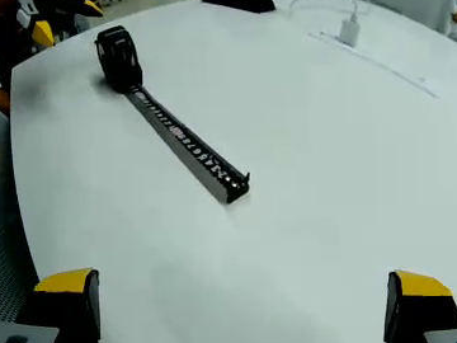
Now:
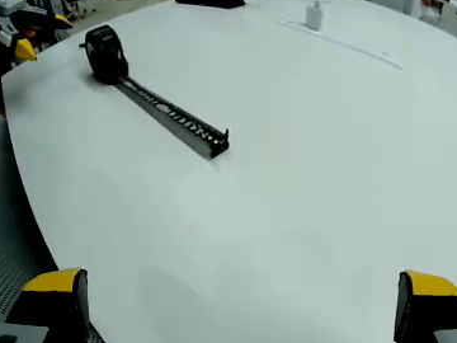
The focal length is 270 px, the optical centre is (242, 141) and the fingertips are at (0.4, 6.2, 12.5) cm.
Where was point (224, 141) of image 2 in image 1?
[243, 184]
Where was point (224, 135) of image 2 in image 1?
[244, 178]
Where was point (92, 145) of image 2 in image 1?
[94, 166]
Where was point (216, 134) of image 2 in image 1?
[235, 175]
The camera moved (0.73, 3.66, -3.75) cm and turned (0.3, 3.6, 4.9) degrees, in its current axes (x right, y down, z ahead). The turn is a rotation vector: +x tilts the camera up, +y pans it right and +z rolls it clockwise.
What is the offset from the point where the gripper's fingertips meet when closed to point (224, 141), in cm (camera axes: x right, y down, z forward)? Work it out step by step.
Same point in image 1: (243, 184)
Lens distortion: small
With the camera's turn undone = (243, 184) rotated by (-0.3, -3.6, -4.9) degrees = (230, 186)
Shift in y = 186 - 141 = 45 px
Pixels from centre = 186 - 141 = 45 px
Depth = (focal length * move down - pixels from centre * move ahead) / shift = (270 * 3.66 - 45 * (-3.75)) / 45 = (988.2 - (-168.75)) / 45 = 1156.95 / 45 = 25.7 cm
Right of the camera = (x - centre x) * depth / focal length = (224 - 242) * 25.7 / 270 = -1.7 cm
Down from the camera = (y - centre y) * depth / focal length = (141 - 141) * 25.7 / 270 = 0.0 cm
Offset = (right, down, depth) - fingertips = (-1.7, 0.0, 25.7) - (0.4, 6.2, 12.5) = (-2.1, -6.2, 13.2) cm
Between the fingers? no
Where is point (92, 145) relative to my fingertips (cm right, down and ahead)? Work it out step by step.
Same point in image 1: (94, 166)
Lens distortion: too large to triangulate
Estimated depth ~ 27.9 cm
Right of the camera ~ -17.5 cm
Down from the camera ~ 0.4 cm
Offset = (right, down, depth) - fingertips = (-17.5, 0.4, 27.9) - (0.4, 6.2, 12.5) = (-17.9, -5.8, 15.4) cm
Between the fingers? no
